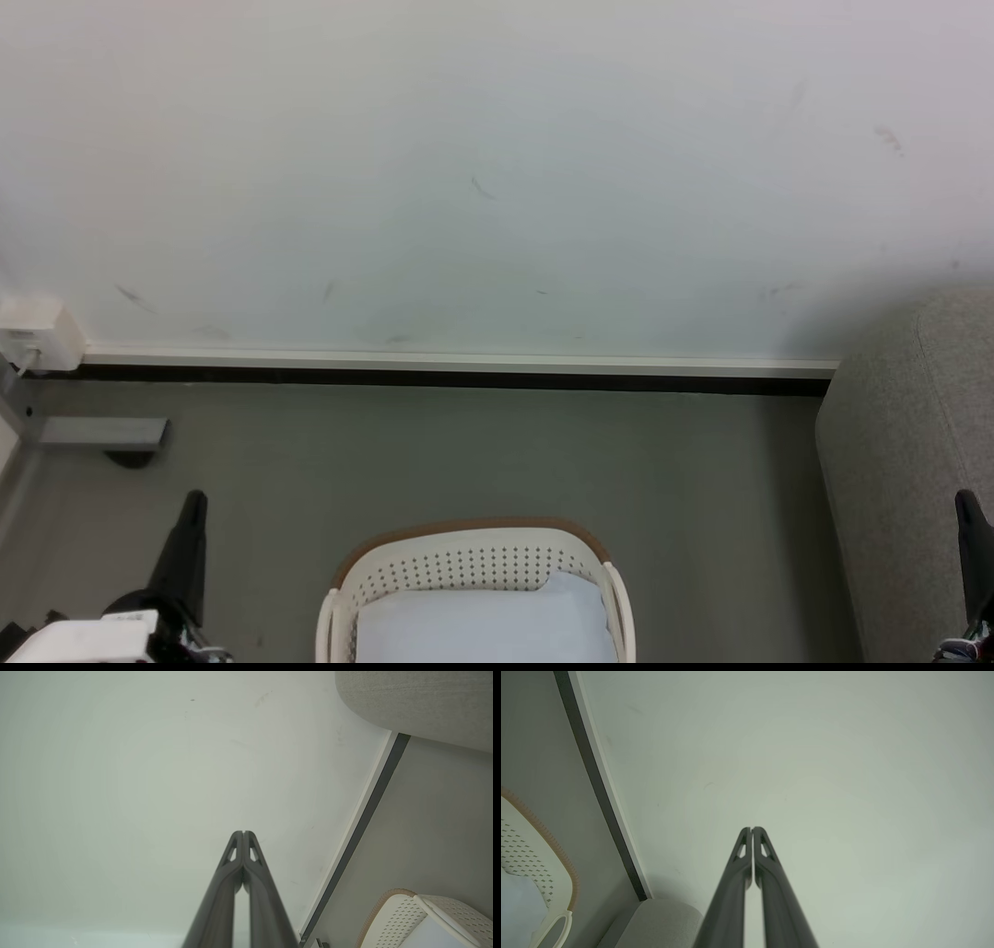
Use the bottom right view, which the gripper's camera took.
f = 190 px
<question>distance from the dark skirting seen at (603, 798) to the point at (703, 908)? Give it in meters.</question>
<answer>approx. 0.615 m</answer>
<question>Depth to the dark skirting seen at (603, 798), please. Give it in meters.</question>
<answer>approx. 0.604 m</answer>
<question>Of the two, the point at (699, 866) and the point at (572, 879), which one is farther back?</question>
<answer>the point at (699, 866)</answer>
<question>Range to the point at (613, 763)? Give it in meters.</question>
<answer>approx. 0.555 m</answer>
<question>what's the real distance the point at (866, 744) to the point at (715, 847)
Give it in meters.</question>
<answer>approx. 0.572 m</answer>
<question>Distance of the point at (703, 908) from the lens? Give it in meters.</question>
<answer>approx. 0.867 m</answer>
<question>Which of the point at (715, 847) or the point at (866, 744) is the shorter distance from the camera?</question>
<answer>the point at (866, 744)</answer>
<question>What's the depth of the point at (665, 819) in this frame? Give it in meters.</question>
<answer>approx. 0.643 m</answer>
